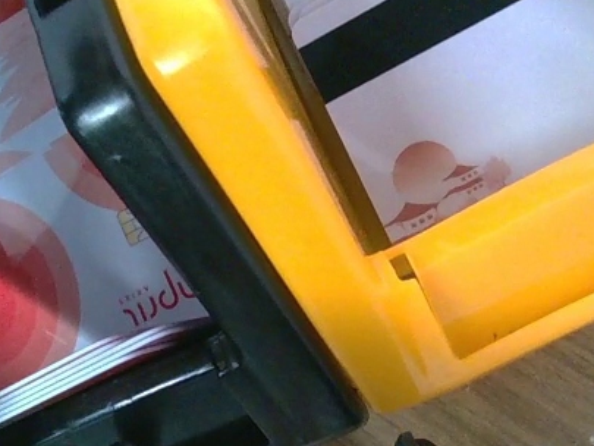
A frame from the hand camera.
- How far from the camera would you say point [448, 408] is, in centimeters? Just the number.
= 11.6
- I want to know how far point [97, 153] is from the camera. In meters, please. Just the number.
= 0.060
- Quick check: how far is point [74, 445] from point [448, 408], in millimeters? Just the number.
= 73
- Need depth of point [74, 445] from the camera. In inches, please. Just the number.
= 3.2
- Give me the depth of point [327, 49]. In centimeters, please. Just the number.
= 12.2
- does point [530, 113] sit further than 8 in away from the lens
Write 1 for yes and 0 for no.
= 0
